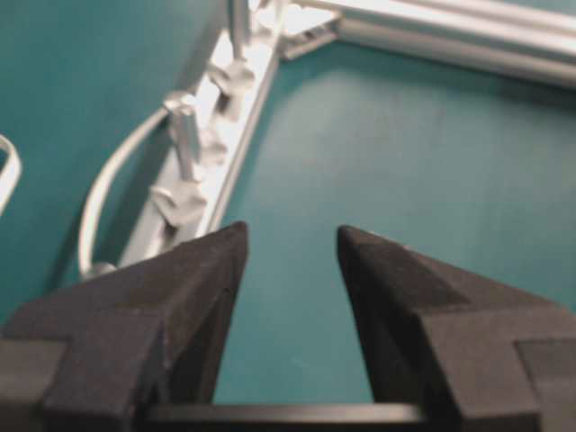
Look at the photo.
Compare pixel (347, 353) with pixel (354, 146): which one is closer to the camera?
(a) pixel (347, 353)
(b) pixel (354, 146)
(a)
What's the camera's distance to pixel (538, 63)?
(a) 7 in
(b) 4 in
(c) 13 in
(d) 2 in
(c)
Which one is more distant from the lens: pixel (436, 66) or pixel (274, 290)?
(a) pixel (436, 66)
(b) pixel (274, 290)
(a)
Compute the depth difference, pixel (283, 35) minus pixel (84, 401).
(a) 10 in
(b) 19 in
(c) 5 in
(a)
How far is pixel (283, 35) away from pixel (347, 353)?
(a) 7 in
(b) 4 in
(a)
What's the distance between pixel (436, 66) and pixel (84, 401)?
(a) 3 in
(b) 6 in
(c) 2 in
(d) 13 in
(d)
